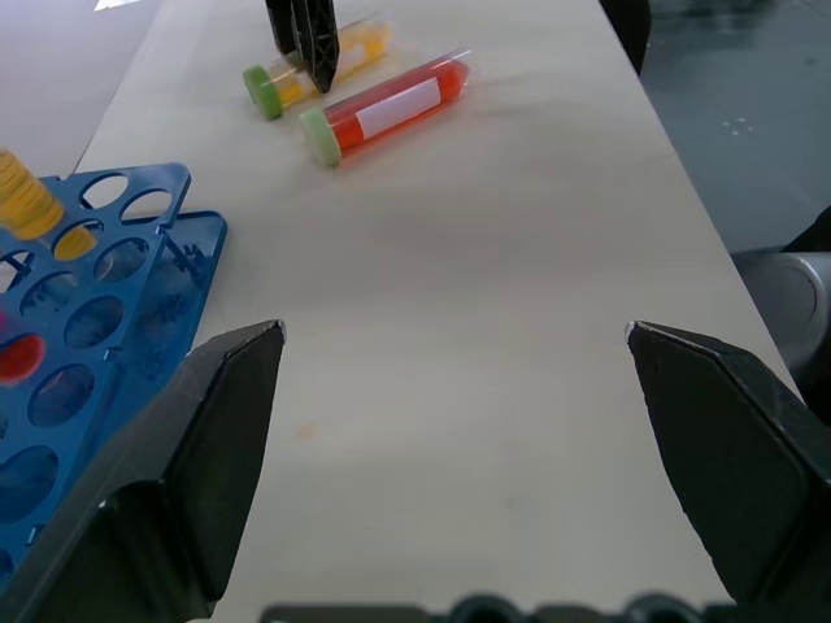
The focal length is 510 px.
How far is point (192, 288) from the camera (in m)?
0.275
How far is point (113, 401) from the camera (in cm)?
20.8
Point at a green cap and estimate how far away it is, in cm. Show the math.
Pixel: (264, 94)
Endpoints: (250, 68), (276, 117)
Size in pixels = sqrt((276 - 250)**2 + (117 - 68)**2) = 55 px
Physical size ~ 3.5 cm
Depth = focal length * physical size / size in pixels = 510 * 3.5 / 55 = 32.5 cm
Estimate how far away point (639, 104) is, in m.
0.302
